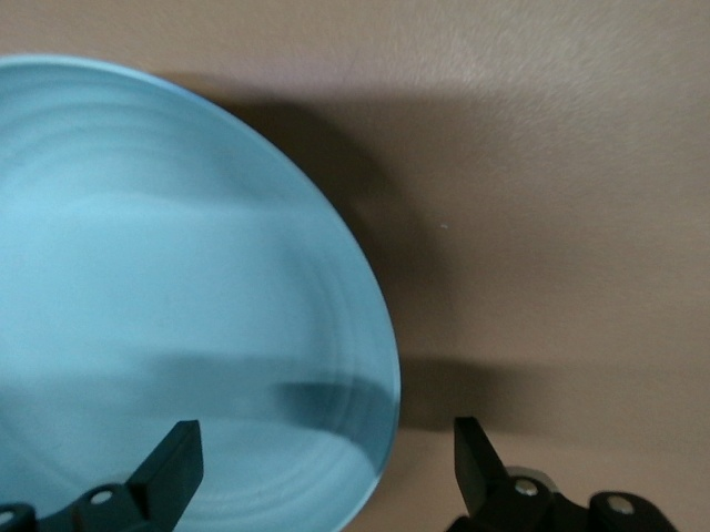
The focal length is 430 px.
For the spot at (x=483, y=426) versus the spot at (x=590, y=270), the deeper object is the spot at (x=483, y=426).
A string stretched from the spot at (x=689, y=386) to the spot at (x=483, y=426) would measure 0.072 meters.
The camera is separated from the spot at (x=226, y=231) by 0.149 meters.
